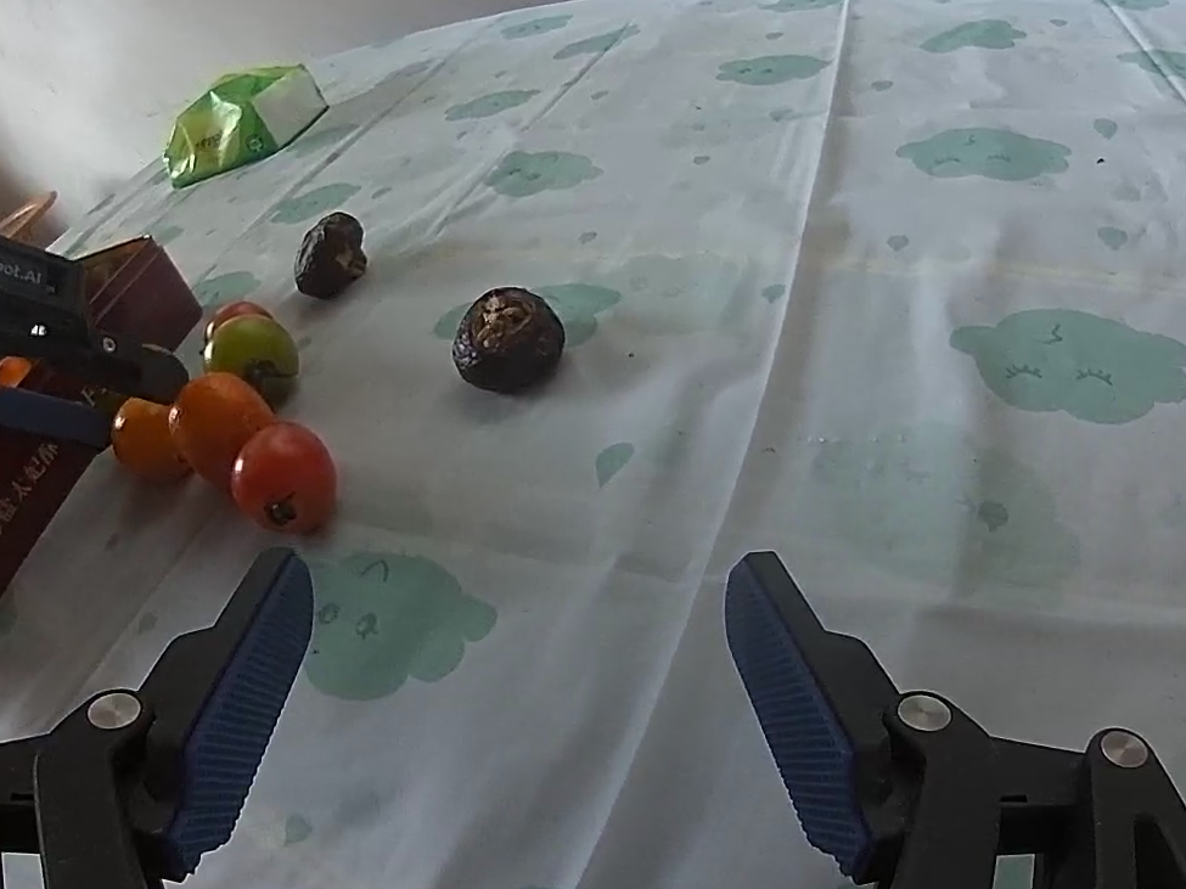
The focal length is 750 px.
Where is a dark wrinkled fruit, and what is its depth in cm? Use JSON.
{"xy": [509, 344], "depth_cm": 23.0}
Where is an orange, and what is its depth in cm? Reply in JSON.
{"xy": [218, 410], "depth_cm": 22.7}
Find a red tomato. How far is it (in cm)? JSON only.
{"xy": [285, 471], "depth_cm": 20.7}
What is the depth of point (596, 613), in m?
0.164
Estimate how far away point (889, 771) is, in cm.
6.5
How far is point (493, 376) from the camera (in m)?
0.233
